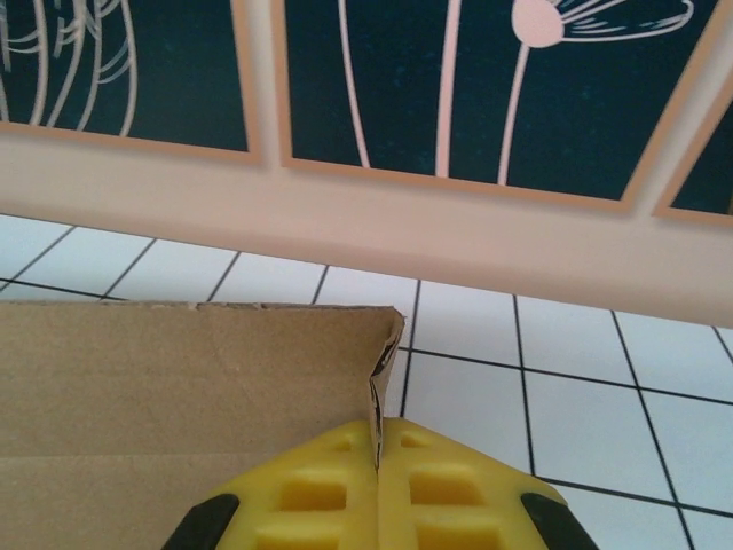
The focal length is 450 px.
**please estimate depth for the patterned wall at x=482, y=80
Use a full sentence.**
The patterned wall at x=482, y=80 lies at roughly 0.362 meters from the camera.

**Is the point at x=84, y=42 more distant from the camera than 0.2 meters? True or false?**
true

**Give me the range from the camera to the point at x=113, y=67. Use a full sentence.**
The depth of the point at x=113, y=67 is 0.403 meters.

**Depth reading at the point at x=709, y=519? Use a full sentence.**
The camera is separated from the point at x=709, y=519 by 0.309 meters.

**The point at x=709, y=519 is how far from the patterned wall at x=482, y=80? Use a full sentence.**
A straight line from the patterned wall at x=482, y=80 to the point at x=709, y=519 would be 0.359 meters long.

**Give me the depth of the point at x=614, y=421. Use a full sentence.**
From the viewpoint of this photo, the point at x=614, y=421 is 0.364 meters away.

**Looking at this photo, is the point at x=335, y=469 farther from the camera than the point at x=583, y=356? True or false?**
false

